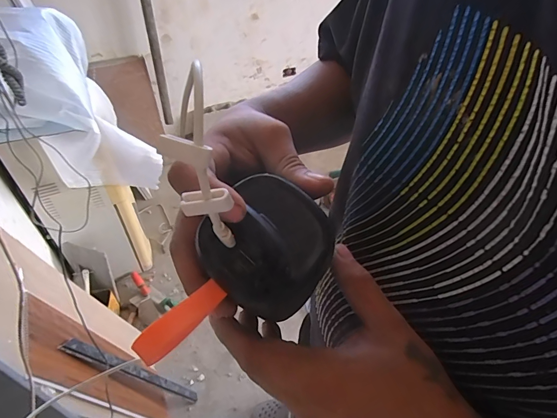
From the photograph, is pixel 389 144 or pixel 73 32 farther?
pixel 73 32

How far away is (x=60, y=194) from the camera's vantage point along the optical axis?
1190 millimetres

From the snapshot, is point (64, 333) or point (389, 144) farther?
point (64, 333)

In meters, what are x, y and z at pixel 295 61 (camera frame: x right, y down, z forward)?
(0.110, -0.932, 2.297)

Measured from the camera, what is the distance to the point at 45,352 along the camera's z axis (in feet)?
2.562

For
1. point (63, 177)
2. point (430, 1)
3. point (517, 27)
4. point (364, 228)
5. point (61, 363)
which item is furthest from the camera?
point (63, 177)

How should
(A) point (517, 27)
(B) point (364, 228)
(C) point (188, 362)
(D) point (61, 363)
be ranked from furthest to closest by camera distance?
(C) point (188, 362)
(D) point (61, 363)
(B) point (364, 228)
(A) point (517, 27)

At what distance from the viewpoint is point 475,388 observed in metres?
0.224

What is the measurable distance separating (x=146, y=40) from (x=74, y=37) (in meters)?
0.753

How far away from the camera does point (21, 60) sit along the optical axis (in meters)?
0.913

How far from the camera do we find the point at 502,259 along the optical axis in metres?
0.199

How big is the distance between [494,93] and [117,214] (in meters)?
1.389

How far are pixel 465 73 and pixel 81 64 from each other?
1268mm

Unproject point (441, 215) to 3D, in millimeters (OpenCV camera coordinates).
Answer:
(102, 4, 229)

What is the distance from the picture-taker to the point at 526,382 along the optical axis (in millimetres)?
194

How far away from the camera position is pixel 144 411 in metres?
1.172

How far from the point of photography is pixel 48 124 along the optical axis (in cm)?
97.7

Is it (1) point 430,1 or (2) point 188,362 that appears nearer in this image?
(1) point 430,1

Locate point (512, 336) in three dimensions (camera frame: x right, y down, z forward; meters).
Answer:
(0.127, 0.069, 0.198)

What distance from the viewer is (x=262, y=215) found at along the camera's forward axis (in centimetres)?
19.9

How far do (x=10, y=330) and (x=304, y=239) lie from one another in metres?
0.772

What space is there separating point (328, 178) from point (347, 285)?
0.073 meters

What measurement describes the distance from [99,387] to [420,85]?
3.165 ft
